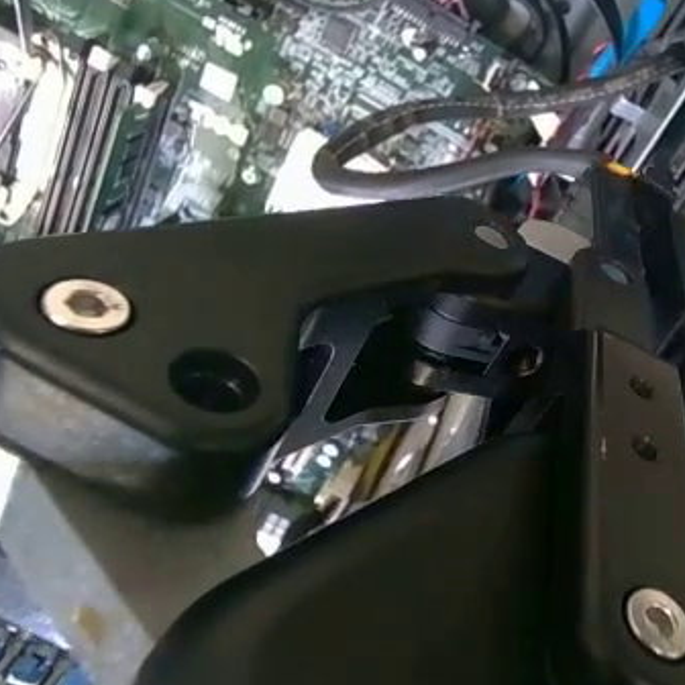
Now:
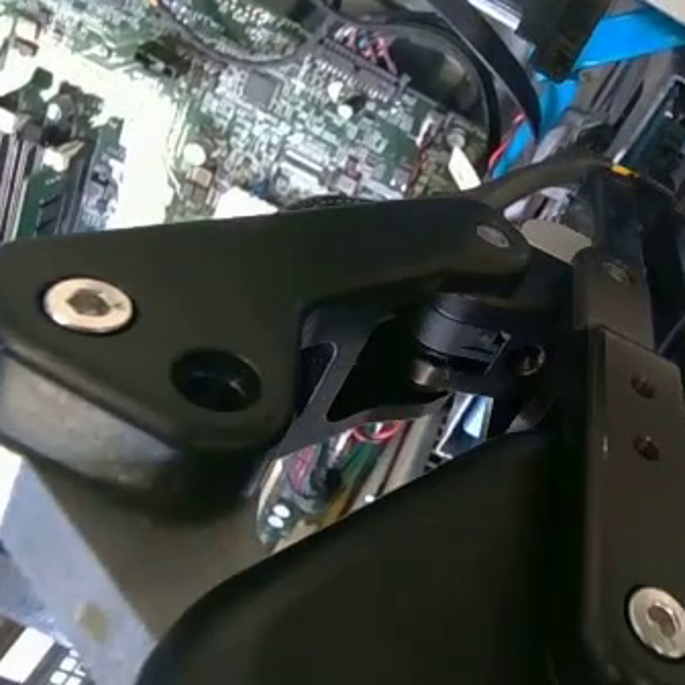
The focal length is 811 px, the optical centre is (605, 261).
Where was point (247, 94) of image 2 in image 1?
[325, 39]
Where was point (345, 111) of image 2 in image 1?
[419, 54]
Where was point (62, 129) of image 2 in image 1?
[148, 70]
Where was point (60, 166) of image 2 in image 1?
[148, 103]
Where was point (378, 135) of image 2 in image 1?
[446, 79]
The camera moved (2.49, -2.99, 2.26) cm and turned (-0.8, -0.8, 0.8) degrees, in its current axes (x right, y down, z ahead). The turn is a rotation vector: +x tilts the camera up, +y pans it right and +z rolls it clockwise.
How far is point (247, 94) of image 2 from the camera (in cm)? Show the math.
Match in image 1: (325, 39)
Lens distortion: small
Corrected for the turn = (325, 39) rotated by (0.8, 0.8, -0.8) degrees = (333, 32)
Shift in x = 333 - 247 = 86 px
Pixels from centre = 333 - 605 = -272 px
Depth = (focal length * move right - pixels from centre * move ahead) / shift = (811 * 2.49 - (-272) * 2.26) / 86 = (2019.39 - (-614.72)) / 86 = 2634.11 / 86 = 30.6 cm
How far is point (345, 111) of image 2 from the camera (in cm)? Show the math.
Match in image 1: (419, 54)
Lens distortion: small
Corrected for the turn = (419, 54) rotated by (0.8, 0.8, -0.8) degrees = (427, 45)
Shift in x = 427 - 345 = 82 px
Pixels from centre = 427 - 605 = -178 px
Depth = (focal length * move right - pixels from centre * move ahead) / shift = (811 * 2.49 - (-178) * 2.26) / 82 = (2019.39 - (-402.28)) / 82 = 2421.67 / 82 = 29.5 cm
